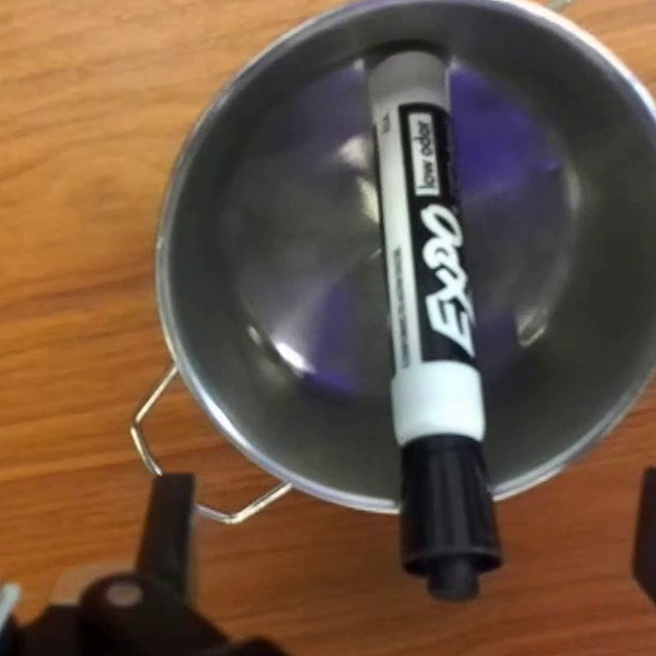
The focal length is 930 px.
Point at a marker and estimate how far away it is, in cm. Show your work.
Position in the image: (421, 239)
Edge pixels: (391, 327), (473, 321)
Size in the image = √((473 − 391)² + (327 − 321)²) = 82 px
True size ≈ 1.5 cm
Depth = focal length × true size ÷ size in the image = 930 × 1.5 ÷ 82 = 17.0 cm
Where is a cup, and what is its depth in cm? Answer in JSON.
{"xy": [212, 250], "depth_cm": 22.2}
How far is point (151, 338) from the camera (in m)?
0.253
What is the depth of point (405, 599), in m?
0.267
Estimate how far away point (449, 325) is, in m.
0.170
